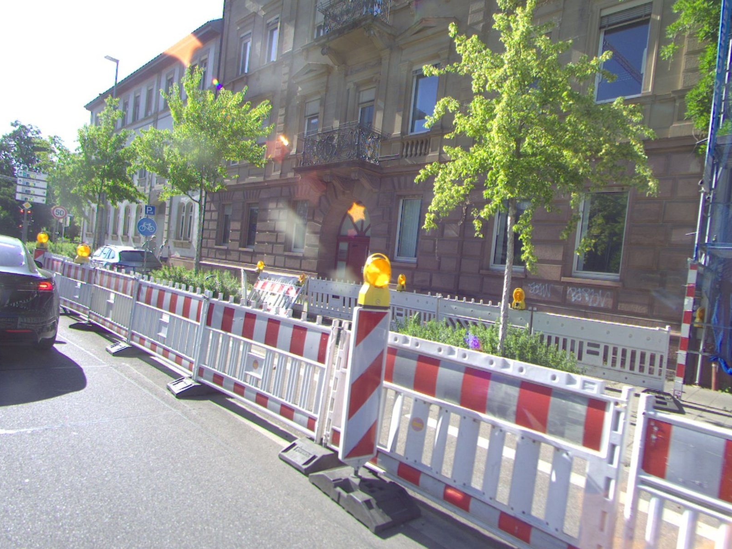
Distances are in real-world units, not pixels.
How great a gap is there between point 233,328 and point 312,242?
37.7 feet

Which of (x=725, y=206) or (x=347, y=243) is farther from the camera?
(x=347, y=243)

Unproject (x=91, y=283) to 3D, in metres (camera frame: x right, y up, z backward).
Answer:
(-5.04, -0.17, -8.67)

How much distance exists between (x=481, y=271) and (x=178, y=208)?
20177 millimetres

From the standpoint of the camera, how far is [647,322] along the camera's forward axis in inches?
329

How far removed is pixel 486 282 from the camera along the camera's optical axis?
36.1ft

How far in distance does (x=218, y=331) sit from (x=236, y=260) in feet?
52.2

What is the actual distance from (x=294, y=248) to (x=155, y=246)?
9778 mm

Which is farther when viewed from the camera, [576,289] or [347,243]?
[347,243]

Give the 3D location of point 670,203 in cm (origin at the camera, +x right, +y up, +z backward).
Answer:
(577, 129, -824)

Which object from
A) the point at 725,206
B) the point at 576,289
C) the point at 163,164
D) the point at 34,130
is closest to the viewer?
the point at 725,206

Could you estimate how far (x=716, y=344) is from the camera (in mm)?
7543

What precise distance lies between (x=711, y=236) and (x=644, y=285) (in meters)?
1.86

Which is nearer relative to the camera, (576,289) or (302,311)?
(576,289)

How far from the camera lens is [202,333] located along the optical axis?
206 inches

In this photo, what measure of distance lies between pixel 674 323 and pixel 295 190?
13.0 meters

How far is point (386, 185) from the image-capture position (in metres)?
13.7

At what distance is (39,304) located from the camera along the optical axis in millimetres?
6655

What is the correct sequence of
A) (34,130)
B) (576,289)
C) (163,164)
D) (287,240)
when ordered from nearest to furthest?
(576,289), (163,164), (287,240), (34,130)

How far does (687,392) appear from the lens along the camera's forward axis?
274 inches

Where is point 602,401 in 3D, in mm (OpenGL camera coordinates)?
(3467, -1794, -6358)

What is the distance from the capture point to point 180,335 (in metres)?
5.72

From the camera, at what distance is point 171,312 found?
5955mm
